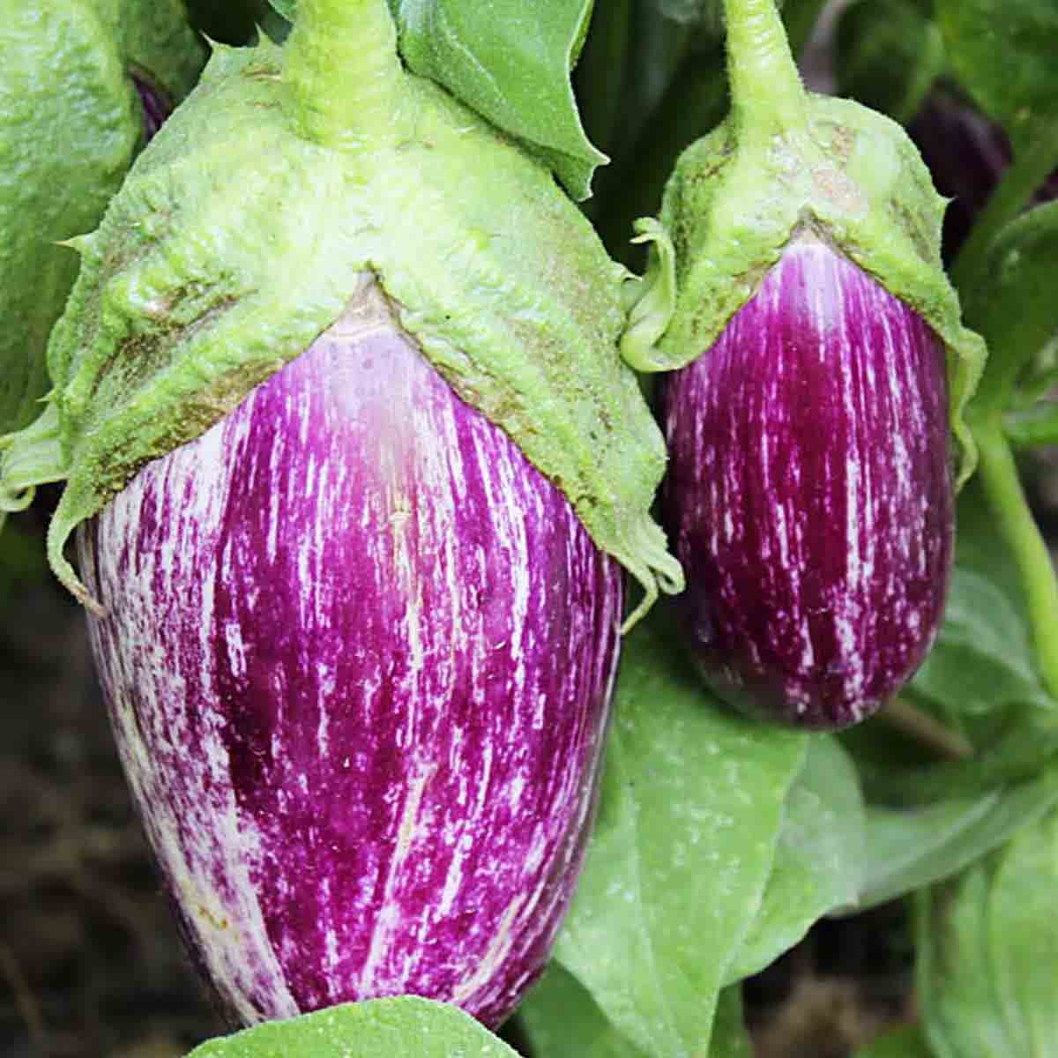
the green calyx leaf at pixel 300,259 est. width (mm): 89
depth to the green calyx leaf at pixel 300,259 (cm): 38.3
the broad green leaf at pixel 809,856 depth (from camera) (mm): 493
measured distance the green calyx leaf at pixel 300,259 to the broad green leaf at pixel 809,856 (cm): 16.3
